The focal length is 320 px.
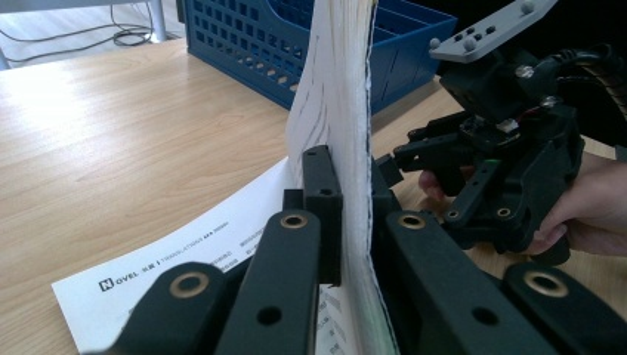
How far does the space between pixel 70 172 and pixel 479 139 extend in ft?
0.942

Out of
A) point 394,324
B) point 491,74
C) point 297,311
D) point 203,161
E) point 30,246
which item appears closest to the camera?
point 297,311

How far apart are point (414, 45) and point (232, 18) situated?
0.204m

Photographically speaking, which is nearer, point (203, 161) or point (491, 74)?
point (491, 74)

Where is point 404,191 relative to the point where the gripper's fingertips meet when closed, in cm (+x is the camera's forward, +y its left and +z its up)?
(16.7, -7.0, -0.5)

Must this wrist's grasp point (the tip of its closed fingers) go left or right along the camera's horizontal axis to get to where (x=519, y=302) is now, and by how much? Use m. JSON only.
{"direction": "right", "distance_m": 0.027}

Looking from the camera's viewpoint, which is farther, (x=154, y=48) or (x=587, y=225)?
(x=154, y=48)

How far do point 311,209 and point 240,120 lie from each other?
0.261 meters

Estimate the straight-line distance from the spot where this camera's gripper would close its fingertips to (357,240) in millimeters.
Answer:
36

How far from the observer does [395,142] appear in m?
0.337

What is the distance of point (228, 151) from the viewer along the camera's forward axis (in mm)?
288

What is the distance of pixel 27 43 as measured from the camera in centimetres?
158.7

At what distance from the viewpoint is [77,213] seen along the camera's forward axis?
0.706 ft

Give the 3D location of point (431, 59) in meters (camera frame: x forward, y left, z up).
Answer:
(0.421, -0.155, 0.155)

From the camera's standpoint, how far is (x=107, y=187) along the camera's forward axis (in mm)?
236

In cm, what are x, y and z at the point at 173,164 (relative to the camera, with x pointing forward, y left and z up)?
(26.4, 11.5, 1.1)

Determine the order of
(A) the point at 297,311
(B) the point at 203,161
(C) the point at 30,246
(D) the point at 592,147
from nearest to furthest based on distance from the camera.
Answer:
1. (A) the point at 297,311
2. (C) the point at 30,246
3. (B) the point at 203,161
4. (D) the point at 592,147

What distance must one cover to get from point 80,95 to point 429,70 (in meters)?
0.418

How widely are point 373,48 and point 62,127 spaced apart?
284 mm

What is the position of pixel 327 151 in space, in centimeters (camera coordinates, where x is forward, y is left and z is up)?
(11.3, -0.5, 0.9)

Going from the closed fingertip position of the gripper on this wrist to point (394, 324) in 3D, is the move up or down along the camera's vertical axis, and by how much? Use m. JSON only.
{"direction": "down", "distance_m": 0.026}

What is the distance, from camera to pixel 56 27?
1766mm

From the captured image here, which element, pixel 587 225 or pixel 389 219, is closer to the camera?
pixel 389 219

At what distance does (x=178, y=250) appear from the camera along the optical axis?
0.205 meters

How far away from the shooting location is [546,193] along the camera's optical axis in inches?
6.83

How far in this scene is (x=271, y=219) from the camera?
78 millimetres

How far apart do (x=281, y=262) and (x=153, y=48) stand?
1.510ft
